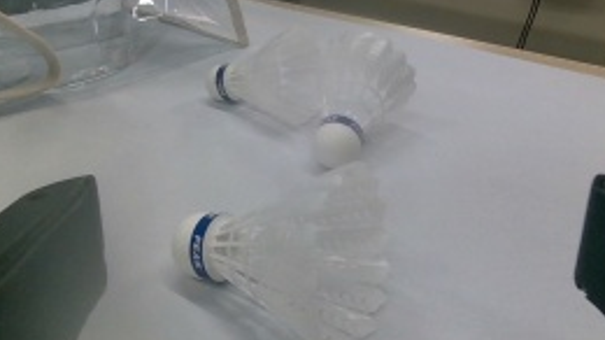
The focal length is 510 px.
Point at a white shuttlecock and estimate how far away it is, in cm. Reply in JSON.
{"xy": [368, 85], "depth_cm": 28.4}
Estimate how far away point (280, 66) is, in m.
0.30
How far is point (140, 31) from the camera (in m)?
0.51
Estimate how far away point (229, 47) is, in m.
0.47
